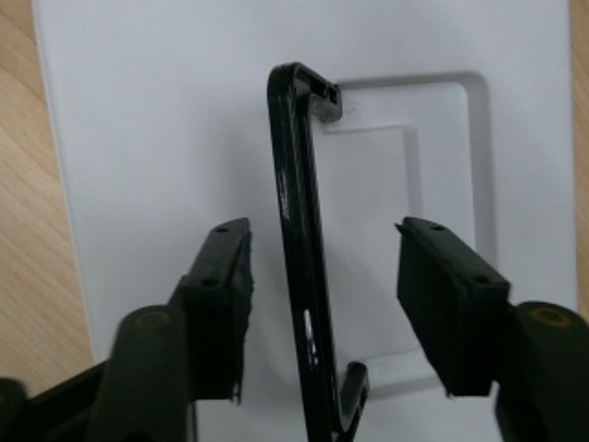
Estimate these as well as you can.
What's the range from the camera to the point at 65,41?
Approx. 4.9 in
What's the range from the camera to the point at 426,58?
Approx. 5.4 in
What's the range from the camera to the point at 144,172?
Approx. 5.1 in
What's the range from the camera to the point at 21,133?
Approx. 5.5 in
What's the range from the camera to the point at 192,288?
Approx. 2.8 in
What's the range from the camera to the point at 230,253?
Approx. 3.3 in
